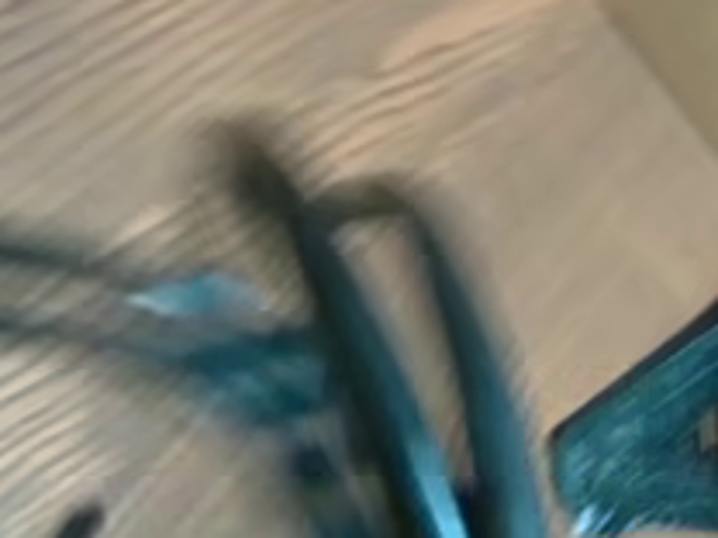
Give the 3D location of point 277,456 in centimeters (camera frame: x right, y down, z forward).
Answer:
(-3.3, 8.1, 48.9)

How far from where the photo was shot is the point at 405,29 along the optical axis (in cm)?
68.0

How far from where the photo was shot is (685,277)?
2.387ft

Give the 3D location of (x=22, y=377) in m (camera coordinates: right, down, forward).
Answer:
(-0.124, 0.042, 0.444)

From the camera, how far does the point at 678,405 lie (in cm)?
18.1

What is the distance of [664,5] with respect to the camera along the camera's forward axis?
0.799m

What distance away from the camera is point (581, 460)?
0.580ft

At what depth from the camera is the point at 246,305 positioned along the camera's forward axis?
0.518 meters

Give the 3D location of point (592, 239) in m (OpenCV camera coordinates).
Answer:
(0.146, -0.018, 0.689)

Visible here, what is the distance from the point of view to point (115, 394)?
46.1cm

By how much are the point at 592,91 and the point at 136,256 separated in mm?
388

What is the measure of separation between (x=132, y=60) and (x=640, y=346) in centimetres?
33.1

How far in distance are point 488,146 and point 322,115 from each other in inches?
4.68

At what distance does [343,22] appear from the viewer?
25.49 inches

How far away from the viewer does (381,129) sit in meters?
0.625

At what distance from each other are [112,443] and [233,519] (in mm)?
57
